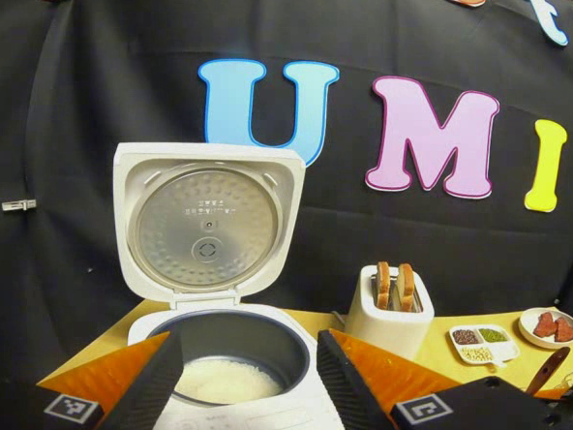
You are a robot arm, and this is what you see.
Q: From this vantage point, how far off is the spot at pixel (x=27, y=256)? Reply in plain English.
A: The camera sees the spot at pixel (x=27, y=256) at a depth of 656 mm.
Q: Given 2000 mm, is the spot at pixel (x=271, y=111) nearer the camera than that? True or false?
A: True
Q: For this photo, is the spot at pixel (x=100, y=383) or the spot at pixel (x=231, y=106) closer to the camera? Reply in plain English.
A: Looking at the spot at pixel (x=100, y=383) and the spot at pixel (x=231, y=106), what sits nearer the lens is the spot at pixel (x=100, y=383).
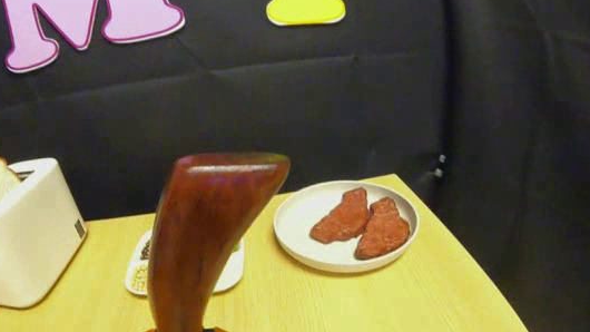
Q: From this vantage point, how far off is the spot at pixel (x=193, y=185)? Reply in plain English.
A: The camera sees the spot at pixel (x=193, y=185) at a depth of 78 mm.
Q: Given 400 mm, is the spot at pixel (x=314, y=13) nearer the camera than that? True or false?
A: False
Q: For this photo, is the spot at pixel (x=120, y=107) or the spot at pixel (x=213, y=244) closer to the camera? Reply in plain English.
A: Looking at the spot at pixel (x=120, y=107) and the spot at pixel (x=213, y=244), what sits nearer the lens is the spot at pixel (x=213, y=244).
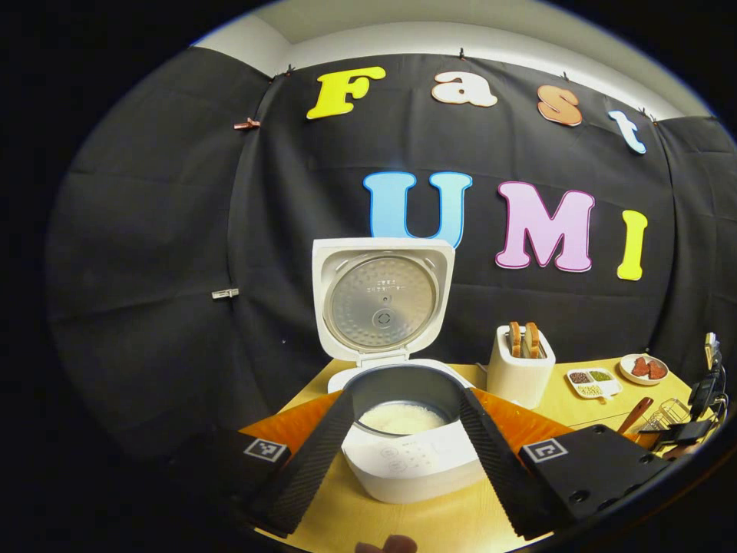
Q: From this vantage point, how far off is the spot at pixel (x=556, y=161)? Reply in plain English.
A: The camera sees the spot at pixel (x=556, y=161) at a depth of 540 mm.
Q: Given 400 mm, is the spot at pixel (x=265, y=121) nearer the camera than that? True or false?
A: False
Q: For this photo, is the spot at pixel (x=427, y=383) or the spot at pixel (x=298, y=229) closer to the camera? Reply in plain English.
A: Looking at the spot at pixel (x=427, y=383) and the spot at pixel (x=298, y=229), what sits nearer the lens is the spot at pixel (x=427, y=383).
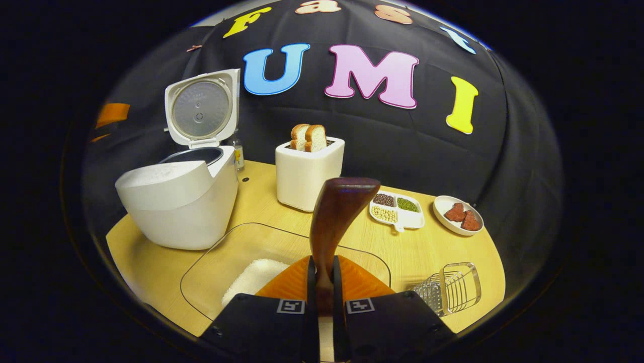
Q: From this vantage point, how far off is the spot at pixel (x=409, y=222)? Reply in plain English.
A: The camera sees the spot at pixel (x=409, y=222) at a depth of 356 mm.
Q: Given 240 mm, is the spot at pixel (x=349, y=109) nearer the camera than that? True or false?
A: False
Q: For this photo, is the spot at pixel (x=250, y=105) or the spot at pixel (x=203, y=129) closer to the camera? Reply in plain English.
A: Looking at the spot at pixel (x=250, y=105) and the spot at pixel (x=203, y=129), what sits nearer the lens is the spot at pixel (x=203, y=129).
